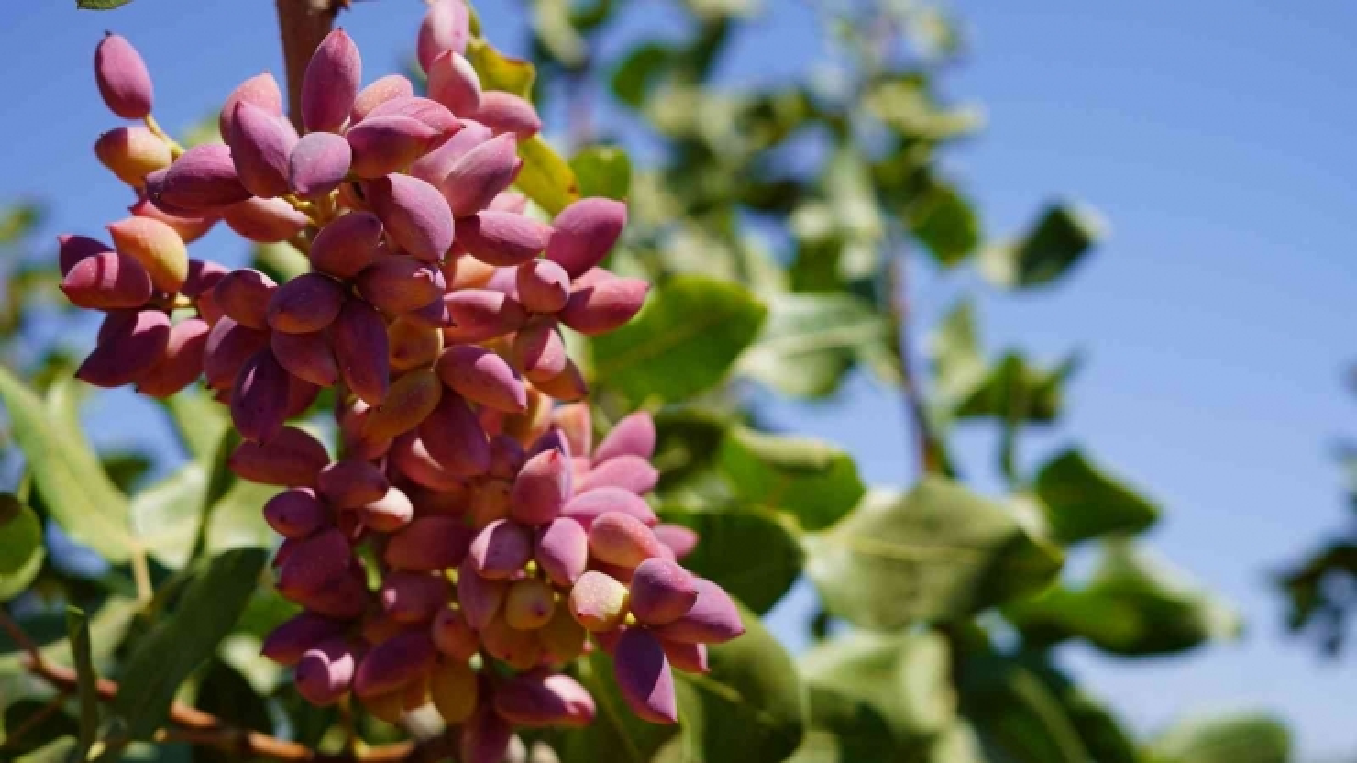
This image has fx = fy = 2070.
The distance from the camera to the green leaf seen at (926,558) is 590 mm.
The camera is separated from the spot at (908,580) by 591 mm.
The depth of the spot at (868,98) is 998 mm.
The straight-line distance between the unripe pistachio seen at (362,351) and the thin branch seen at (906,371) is 419 mm.
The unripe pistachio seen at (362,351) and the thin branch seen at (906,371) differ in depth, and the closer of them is the unripe pistachio.
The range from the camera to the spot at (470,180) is 443 mm.
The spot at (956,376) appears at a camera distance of 843 mm.
